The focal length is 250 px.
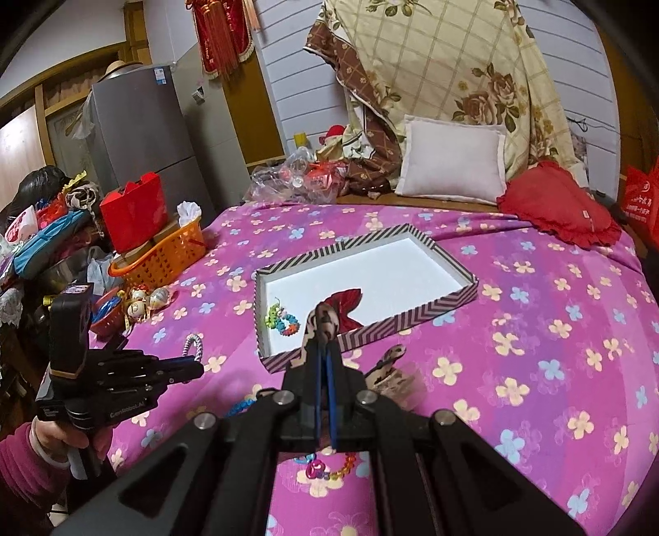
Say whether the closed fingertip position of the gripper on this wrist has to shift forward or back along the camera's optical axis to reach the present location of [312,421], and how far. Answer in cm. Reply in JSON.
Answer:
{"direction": "back", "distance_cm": 5.9}

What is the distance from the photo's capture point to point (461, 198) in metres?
0.708

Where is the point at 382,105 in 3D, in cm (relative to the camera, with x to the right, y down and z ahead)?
(25.4, -69.2, 78.7)

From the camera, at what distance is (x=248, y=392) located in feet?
0.989

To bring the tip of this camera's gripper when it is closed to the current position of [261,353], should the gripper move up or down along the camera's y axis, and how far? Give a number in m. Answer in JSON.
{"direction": "down", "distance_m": 0.058}

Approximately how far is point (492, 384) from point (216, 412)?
1.135 feet

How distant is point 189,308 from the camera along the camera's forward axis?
501 mm

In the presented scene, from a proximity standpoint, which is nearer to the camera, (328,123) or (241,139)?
(328,123)

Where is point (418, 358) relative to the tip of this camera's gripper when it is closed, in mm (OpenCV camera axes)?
(125, 59, 158)

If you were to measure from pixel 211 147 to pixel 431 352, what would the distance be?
6.237 ft

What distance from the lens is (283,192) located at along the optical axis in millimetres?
976

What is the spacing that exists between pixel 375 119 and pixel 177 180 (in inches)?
45.19

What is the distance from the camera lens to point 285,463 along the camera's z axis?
21.5 cm

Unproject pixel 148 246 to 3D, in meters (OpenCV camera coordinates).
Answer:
(-0.464, -0.097, 0.571)

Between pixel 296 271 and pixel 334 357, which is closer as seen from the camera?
pixel 334 357

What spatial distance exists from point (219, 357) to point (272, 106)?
131.9 cm

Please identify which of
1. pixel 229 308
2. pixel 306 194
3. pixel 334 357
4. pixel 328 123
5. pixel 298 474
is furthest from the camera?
pixel 328 123

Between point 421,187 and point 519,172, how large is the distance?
1.339ft

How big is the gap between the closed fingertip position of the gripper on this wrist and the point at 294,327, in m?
0.248

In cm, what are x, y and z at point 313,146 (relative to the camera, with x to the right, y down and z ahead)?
(-2.5, -71.0, 118.7)

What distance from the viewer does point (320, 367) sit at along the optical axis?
3.94 inches

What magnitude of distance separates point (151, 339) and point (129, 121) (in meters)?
1.314

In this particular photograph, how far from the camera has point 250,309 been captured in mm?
448

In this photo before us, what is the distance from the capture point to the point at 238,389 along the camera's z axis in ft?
1.010

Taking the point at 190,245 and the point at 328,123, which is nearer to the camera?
the point at 190,245

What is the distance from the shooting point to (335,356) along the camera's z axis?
105 millimetres

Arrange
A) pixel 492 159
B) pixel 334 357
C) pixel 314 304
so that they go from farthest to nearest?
pixel 492 159, pixel 314 304, pixel 334 357
